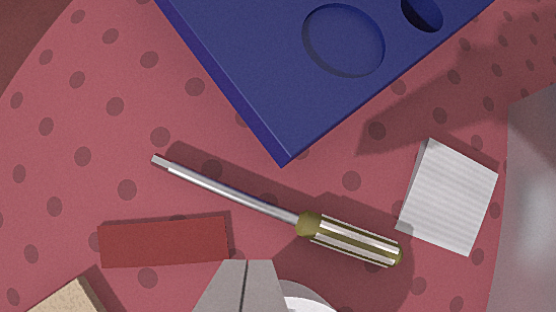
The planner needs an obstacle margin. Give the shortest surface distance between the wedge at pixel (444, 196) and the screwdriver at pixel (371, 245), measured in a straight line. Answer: 9 millimetres
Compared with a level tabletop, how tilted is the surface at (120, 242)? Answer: 0°
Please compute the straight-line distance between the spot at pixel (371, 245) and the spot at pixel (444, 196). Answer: 56 millimetres
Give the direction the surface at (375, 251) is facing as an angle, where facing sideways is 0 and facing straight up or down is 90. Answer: 81°
